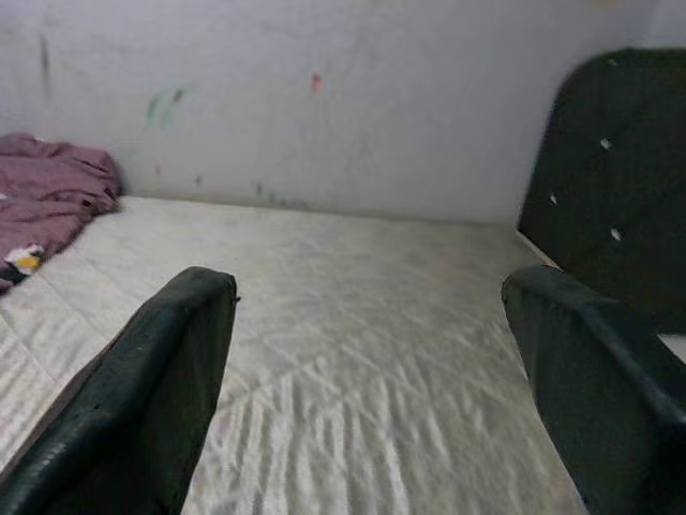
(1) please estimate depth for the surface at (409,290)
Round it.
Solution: About 39 inches
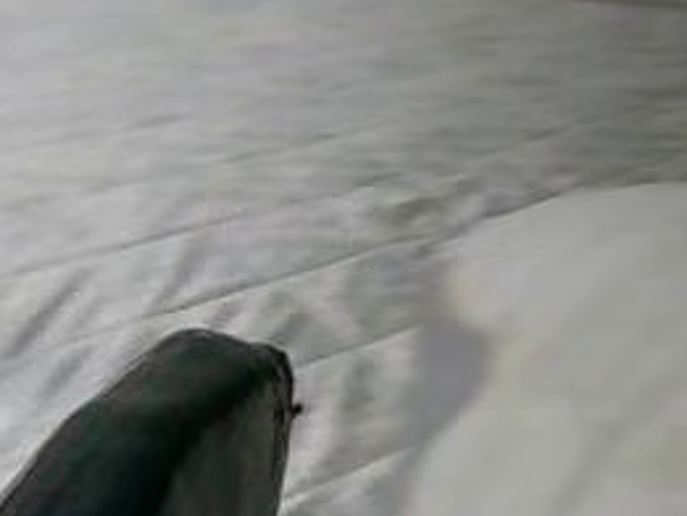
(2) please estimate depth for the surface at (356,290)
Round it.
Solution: About 30 inches
